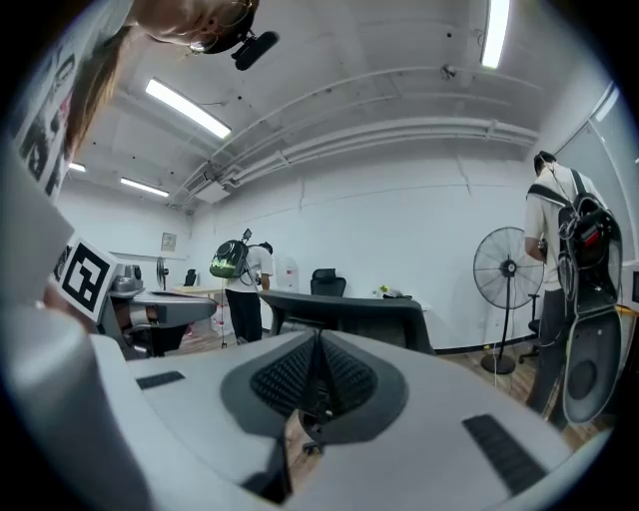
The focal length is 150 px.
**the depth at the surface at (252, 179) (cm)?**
roughly 261.1 centimeters

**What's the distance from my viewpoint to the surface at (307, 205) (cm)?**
roughly 250.4 centimeters

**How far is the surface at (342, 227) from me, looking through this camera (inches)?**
roughly 86.6 inches

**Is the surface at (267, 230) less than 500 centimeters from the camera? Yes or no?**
yes

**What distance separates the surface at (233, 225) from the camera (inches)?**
roughly 128.1 inches

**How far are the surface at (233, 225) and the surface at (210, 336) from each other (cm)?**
roughly 245.3 centimeters

